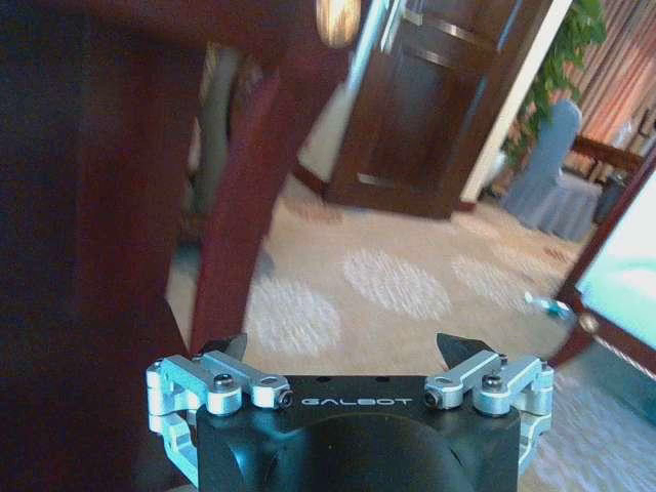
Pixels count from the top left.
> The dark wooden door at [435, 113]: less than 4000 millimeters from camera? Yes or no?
yes
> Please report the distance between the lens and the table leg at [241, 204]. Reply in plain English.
The z-distance from the camera to the table leg at [241, 204] is 449 millimeters.
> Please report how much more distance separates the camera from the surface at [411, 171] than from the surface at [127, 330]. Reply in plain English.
The extra depth of the surface at [411, 171] over the surface at [127, 330] is 1355 millimeters.
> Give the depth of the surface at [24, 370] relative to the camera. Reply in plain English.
The camera is separated from the surface at [24, 370] by 664 millimeters.
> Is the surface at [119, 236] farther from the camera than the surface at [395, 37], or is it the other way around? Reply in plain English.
Of the two, the surface at [119, 236] and the surface at [395, 37], the farther is the surface at [395, 37].
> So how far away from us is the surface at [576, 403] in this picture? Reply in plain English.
By my estimate, the surface at [576, 403] is 1193 millimeters from the camera.
